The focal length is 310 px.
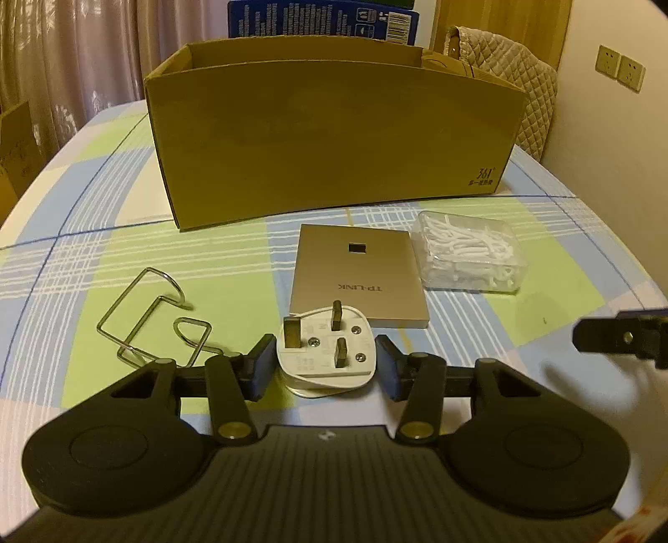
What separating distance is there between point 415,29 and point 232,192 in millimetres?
394

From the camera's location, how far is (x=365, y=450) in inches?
2.15

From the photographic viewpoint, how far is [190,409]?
0.140 m

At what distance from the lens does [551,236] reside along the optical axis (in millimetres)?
274

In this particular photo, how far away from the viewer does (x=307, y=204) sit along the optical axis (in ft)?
0.853

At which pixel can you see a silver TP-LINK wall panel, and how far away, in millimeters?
(359,276), 206 millimeters

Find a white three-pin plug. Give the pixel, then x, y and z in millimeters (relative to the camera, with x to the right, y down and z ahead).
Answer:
[323,334], at (-1, 34, 152)

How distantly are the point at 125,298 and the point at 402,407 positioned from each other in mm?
193

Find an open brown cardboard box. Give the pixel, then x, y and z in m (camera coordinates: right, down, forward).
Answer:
(334, 146), at (0.006, -0.090, 0.225)

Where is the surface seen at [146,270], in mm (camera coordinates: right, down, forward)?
(-134, 4, 206)

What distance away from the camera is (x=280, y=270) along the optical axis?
217mm

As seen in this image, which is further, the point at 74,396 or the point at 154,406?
the point at 74,396

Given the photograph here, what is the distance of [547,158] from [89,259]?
115.4 cm

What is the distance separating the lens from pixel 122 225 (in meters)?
0.240

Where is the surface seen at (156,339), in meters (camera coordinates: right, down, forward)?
(-0.105, 0.045, 0.168)

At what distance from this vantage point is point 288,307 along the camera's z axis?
195 mm

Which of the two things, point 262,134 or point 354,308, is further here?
point 262,134

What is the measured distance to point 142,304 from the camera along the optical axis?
185mm

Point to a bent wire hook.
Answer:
[141, 319]

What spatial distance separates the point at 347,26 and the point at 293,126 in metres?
0.295

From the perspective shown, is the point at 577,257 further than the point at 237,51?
No
